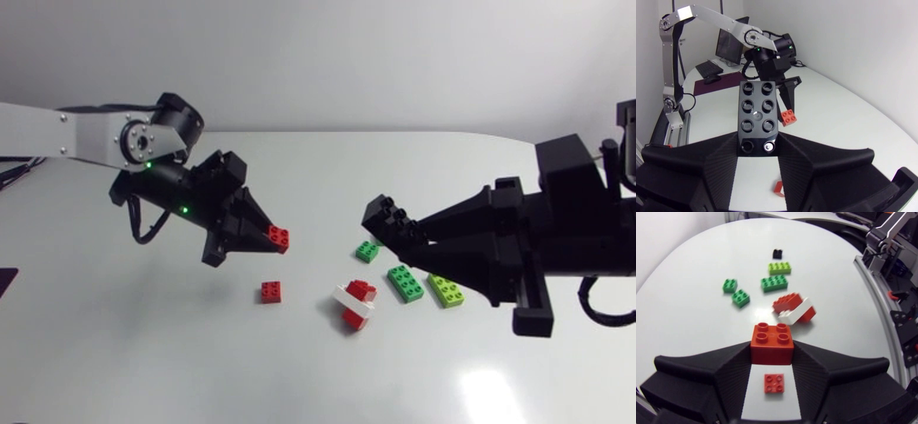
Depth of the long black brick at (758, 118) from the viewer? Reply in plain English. The range from the camera to the long black brick at (758, 118) is 0.107 m.
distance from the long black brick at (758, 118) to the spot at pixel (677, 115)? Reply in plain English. The spot at pixel (677, 115) lies at a distance from the long black brick at (758, 118) of about 0.439 m.
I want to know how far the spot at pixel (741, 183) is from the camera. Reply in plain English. The distance between the lens and the spot at pixel (741, 183) is 0.296 m.
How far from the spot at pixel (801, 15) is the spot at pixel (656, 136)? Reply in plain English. The Euclidean distance from the spot at pixel (656, 136) to the spot at pixel (801, 15) measures 2.218 m.
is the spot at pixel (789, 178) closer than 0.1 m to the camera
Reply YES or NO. YES
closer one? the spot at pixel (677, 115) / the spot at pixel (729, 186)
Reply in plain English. Depth-wise, of the spot at pixel (677, 115) and the spot at pixel (729, 186), the nearer is the spot at pixel (729, 186).
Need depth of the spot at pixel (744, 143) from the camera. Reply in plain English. Measured from the camera, the spot at pixel (744, 143) is 0.098 m away.
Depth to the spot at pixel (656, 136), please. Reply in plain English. The spot at pixel (656, 136) sits 1.233 m from the camera.
